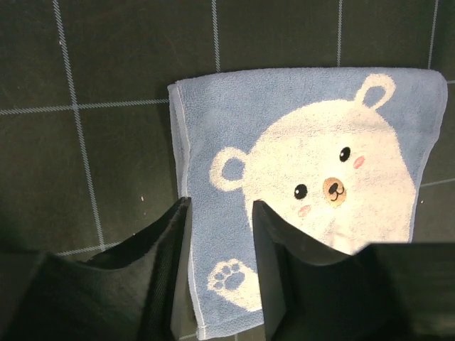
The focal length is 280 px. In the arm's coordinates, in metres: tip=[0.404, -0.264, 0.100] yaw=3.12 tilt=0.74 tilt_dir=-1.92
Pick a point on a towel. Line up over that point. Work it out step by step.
Towel: at (329, 145)
Going straight down, the gripper lands at: (196, 179)
Error right in the picture ~ 0.121 m
Error up in the picture ~ 0.024 m
Picture right, in the arm's axes = (cos(yaw), sin(yaw)) = (cos(3.12), sin(3.12)) = (-1.000, 0.022)
Picture up, in the arm's axes = (-sin(yaw), cos(yaw)) = (-0.022, -1.000)
Move = error right * picture right + error up * picture up = 0.121 * (-1.000, 0.022) + 0.024 * (-0.022, -1.000) = (-0.122, -0.021) m
Goal = tip + move = (0.404, -0.264) + (-0.122, -0.021) = (0.282, -0.285) m
Length of the move = sqrt((-0.122)**2 + (-0.021)**2) = 0.124 m
Lined up to begin with (within 0.02 m)? 0.124 >= 0.02, so no
